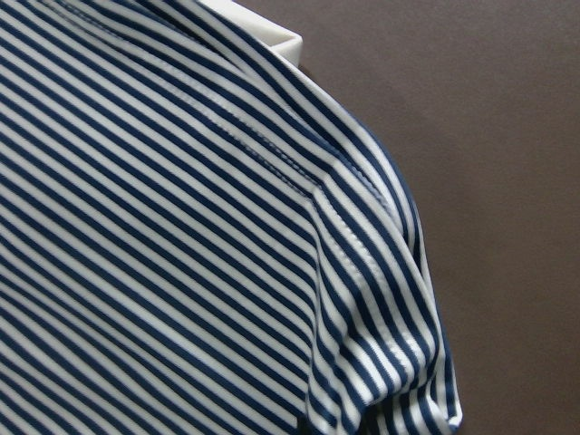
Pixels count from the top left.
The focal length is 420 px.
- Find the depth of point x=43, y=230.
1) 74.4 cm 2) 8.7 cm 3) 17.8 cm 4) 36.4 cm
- 3
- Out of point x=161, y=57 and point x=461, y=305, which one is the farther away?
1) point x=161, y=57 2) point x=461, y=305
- 1
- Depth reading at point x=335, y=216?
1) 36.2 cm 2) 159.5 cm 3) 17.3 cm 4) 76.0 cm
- 3
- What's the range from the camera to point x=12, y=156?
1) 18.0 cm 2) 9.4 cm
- 1
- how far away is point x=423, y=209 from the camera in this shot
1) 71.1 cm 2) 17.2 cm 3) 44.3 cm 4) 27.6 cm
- 2
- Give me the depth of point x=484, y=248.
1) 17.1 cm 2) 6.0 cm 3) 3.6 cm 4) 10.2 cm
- 1
